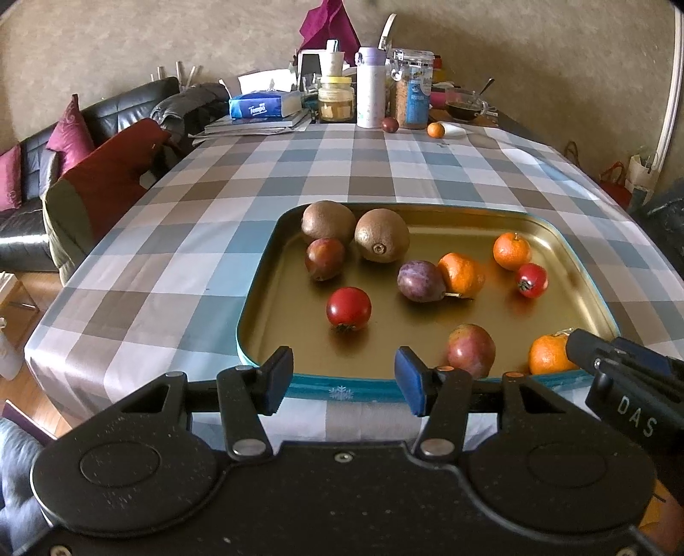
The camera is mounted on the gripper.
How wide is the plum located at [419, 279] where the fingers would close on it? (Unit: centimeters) roughly 3.8cm
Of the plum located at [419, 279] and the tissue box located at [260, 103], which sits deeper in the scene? the tissue box
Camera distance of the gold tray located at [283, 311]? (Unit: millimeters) About 263mm from the camera.
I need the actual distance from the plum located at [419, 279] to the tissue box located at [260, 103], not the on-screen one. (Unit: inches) Best guess: 26.1in.
